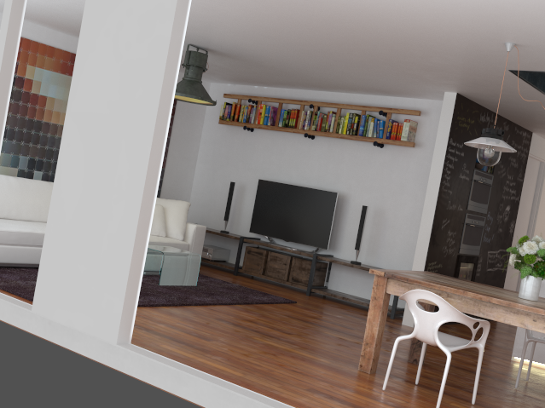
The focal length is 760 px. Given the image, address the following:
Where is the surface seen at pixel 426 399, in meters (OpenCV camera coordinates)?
(1.00, 1.27, 4.89)

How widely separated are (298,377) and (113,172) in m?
1.78

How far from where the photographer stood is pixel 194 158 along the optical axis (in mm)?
10714

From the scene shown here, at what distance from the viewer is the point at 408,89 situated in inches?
325

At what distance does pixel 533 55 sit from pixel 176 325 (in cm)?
340

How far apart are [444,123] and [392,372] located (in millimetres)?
3316

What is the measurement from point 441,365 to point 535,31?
2725 millimetres

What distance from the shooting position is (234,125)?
33.5 feet

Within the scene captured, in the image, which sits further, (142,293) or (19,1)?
(142,293)

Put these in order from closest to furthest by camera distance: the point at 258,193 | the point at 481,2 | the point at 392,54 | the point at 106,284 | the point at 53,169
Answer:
the point at 106,284
the point at 481,2
the point at 392,54
the point at 53,169
the point at 258,193

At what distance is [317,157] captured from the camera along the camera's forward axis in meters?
9.52

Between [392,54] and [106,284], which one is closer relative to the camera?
[106,284]

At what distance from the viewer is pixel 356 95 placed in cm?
926

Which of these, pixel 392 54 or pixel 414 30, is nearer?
pixel 414 30

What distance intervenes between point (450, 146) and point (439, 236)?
971 millimetres

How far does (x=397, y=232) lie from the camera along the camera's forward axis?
8.76 metres

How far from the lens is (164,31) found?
13.7ft

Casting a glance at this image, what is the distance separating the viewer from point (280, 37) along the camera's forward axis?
672 cm

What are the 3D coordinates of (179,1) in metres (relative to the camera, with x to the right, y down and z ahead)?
(-0.51, -1.11, 4.16)

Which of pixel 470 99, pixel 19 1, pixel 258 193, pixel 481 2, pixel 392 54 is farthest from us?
pixel 258 193

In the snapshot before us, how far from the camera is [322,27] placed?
6016 millimetres

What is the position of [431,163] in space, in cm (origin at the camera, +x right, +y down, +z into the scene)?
(180, -46, 858)

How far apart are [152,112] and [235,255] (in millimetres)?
6102
